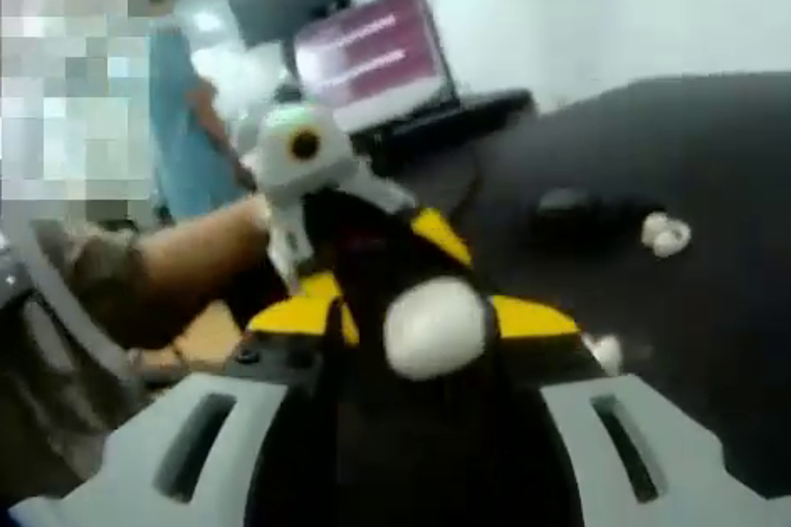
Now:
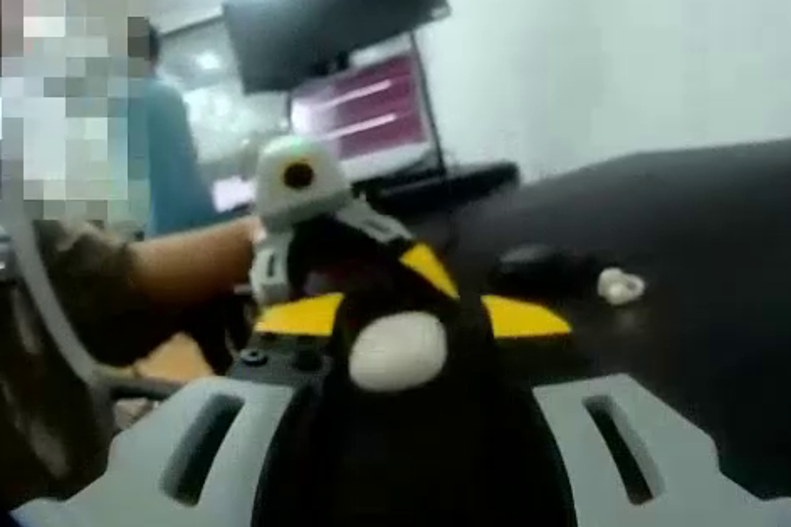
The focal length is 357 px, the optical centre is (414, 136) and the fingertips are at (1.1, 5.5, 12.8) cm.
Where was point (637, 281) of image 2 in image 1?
[682, 229]
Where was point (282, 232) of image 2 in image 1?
[291, 207]
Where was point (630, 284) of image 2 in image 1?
[676, 232]
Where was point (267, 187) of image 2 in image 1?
[271, 161]
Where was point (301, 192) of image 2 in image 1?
[306, 163]
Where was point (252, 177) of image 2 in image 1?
[256, 151]
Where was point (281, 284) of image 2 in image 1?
[301, 256]
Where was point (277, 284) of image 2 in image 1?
[297, 257]
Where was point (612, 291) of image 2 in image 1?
[658, 240]
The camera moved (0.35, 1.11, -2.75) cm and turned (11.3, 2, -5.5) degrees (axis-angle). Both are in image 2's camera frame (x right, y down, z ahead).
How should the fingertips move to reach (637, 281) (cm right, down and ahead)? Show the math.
Match in image 1: (682, 229)
Lens distortion: noticeable, but triangulation still works here
Corrected for the turn = (682, 229) rotated by (-11.3, -2, 5.5) degrees = (670, 333)
Parallax in y = 333 − 281 = 52 px
Pixels from centre = 333 − 136 = 197 px
Depth = (focal length × move down − pixels from centre × move ahead) ÷ parallax = (357 × 1.11 − 197 × (-2.75)) ÷ 52 = (396.27 − (-541.75)) ÷ 52 = 938.02 ÷ 52 = 18.0 cm
Right of the camera ≈ 14.2 cm
Down from the camera ≈ 9.3 cm
From the fingertips = (right, down, depth) − fingertips = (14.2, 9.3, 18.0) − (1.1, 5.5, 12.8) = (13.1, 3.8, 5.2) cm
Is that point where the fingertips would close? no
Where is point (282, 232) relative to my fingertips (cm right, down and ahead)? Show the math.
Match in image 1: (291, 207)
Lens distortion: too large to triangulate
Depth by eye ≈ 25.4 cm
Right of the camera ≈ -10.1 cm
Down from the camera ≈ 7.4 cm
From the fingertips = (right, down, depth) − fingertips = (-10.1, 7.4, 25.4) − (1.1, 5.5, 12.8) = (-11.2, 1.9, 12.6) cm
Is that point where the fingertips would close? no
